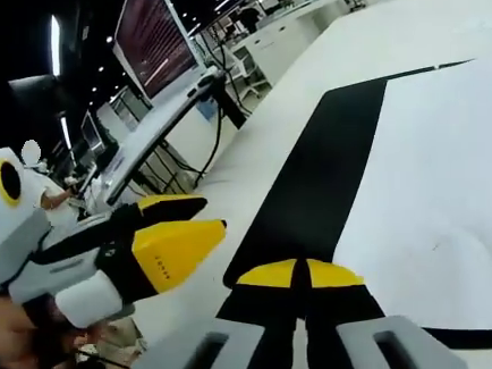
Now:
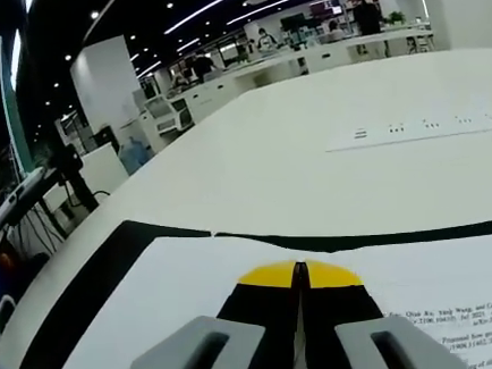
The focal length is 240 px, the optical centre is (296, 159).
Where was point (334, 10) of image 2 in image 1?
out of view
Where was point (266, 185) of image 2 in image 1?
[446, 47]
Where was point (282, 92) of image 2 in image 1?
[385, 11]
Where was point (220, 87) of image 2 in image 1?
[282, 29]
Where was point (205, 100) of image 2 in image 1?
[267, 44]
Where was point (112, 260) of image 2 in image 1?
[351, 105]
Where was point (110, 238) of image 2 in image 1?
[325, 102]
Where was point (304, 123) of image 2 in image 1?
[434, 23]
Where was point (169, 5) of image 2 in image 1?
out of view
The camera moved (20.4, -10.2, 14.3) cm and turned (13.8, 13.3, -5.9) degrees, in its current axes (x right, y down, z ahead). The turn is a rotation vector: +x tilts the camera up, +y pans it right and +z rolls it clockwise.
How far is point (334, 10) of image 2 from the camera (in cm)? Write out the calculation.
In image 1: out of view, so can't triangulate
Depth by eye ≈ 404.4 cm
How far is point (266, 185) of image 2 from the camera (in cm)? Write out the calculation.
In image 1: (446, 47)
Lens distortion: too large to triangulate
Depth by eye ≈ 23.6 cm
